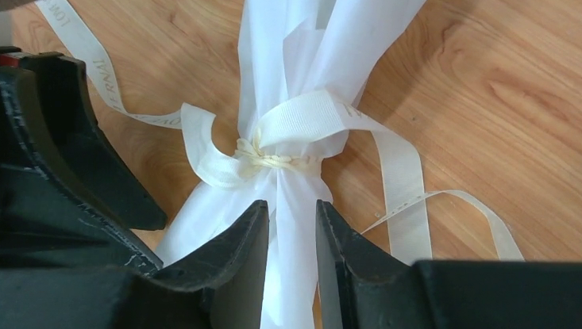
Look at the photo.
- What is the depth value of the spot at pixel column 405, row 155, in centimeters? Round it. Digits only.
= 21
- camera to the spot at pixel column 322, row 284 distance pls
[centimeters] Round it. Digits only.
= 11
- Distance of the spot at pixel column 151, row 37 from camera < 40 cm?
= Yep.
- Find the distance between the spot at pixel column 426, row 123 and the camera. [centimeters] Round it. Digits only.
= 21
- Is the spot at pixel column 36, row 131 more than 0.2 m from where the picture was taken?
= Nope.
